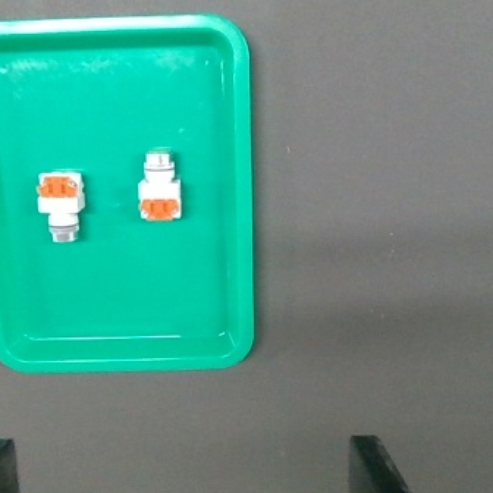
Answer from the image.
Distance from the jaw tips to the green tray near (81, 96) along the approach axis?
about 37.8 cm

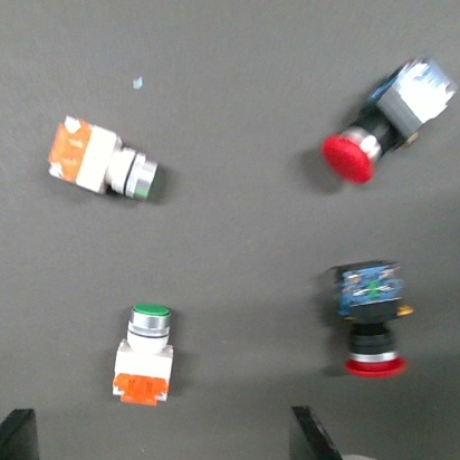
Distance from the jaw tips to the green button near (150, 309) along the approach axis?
about 12.9 cm

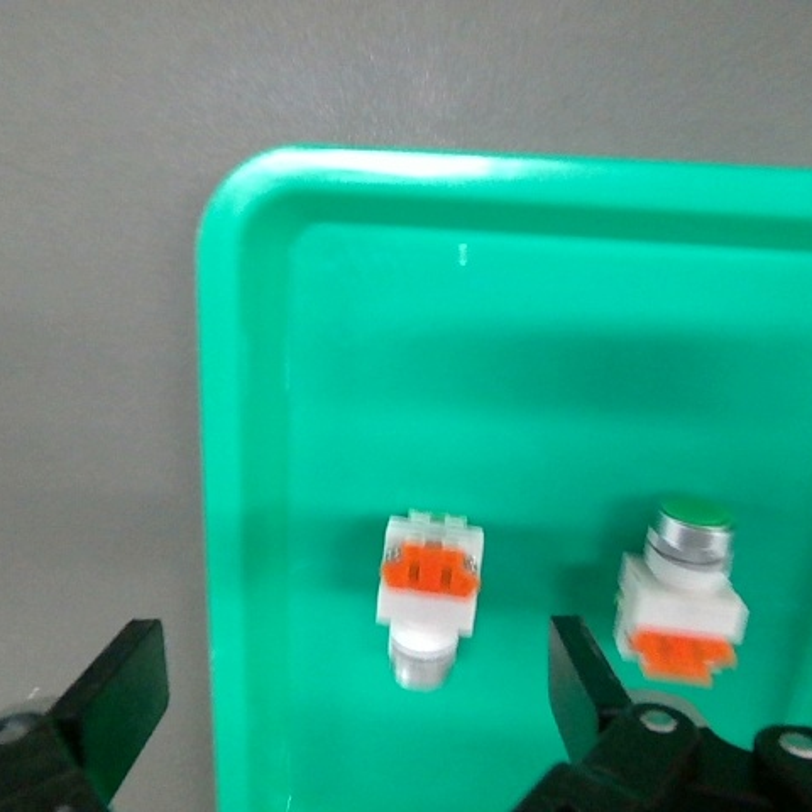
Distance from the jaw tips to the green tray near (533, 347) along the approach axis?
about 8.4 cm

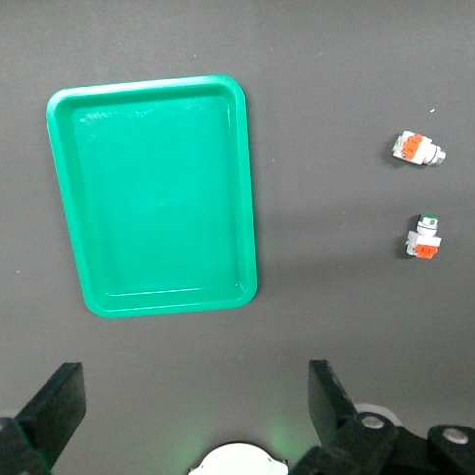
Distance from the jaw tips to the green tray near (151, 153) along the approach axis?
about 39.4 cm

